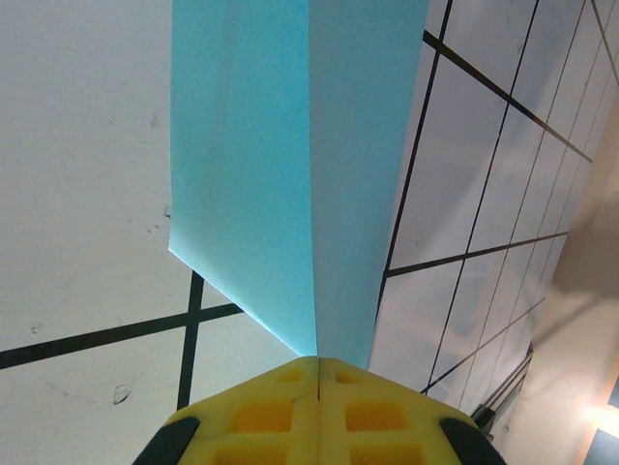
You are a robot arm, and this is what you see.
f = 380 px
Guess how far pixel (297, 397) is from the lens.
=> 7.1 cm
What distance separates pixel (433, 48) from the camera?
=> 15.4 cm
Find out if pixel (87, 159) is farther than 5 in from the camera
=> No
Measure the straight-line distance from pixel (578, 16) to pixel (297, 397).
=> 35.1 cm
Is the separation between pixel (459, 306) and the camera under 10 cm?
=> No
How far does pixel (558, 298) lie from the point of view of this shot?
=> 61.1 cm
